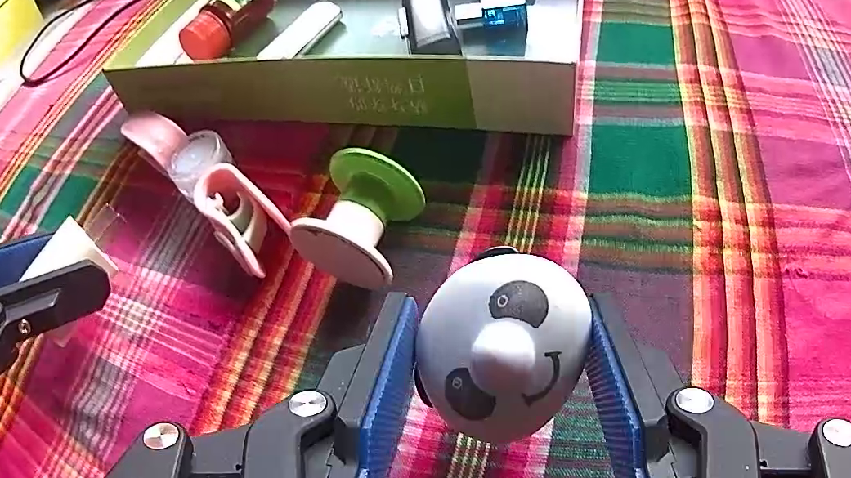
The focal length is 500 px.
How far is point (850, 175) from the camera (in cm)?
16.2
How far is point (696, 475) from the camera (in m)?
0.06
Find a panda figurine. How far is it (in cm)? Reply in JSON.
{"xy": [503, 355], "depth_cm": 9.9}
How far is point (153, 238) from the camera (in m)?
0.17
